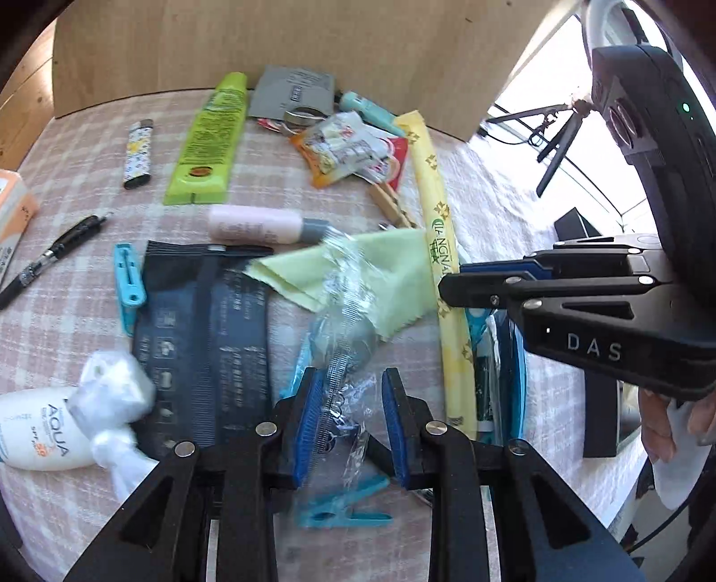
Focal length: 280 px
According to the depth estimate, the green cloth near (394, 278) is 16 cm from the camera.
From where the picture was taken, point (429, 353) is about 17 cm away.
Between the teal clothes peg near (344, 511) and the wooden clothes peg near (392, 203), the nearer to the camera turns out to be the teal clothes peg.
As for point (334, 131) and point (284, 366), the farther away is point (334, 131).
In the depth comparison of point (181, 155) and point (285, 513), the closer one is point (285, 513).
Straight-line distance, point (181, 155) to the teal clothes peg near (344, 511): 25 cm.
